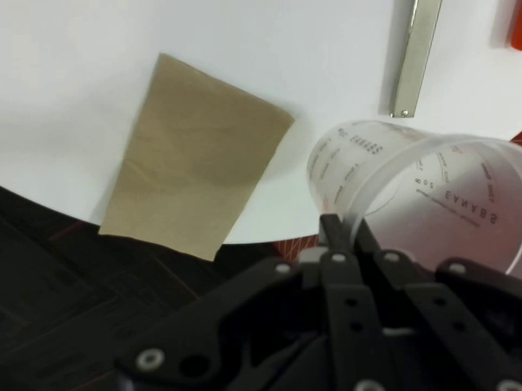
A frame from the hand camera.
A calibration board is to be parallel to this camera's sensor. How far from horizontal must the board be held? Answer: Around 34 deg.
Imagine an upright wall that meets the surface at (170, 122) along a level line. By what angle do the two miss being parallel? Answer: Around 88 deg.
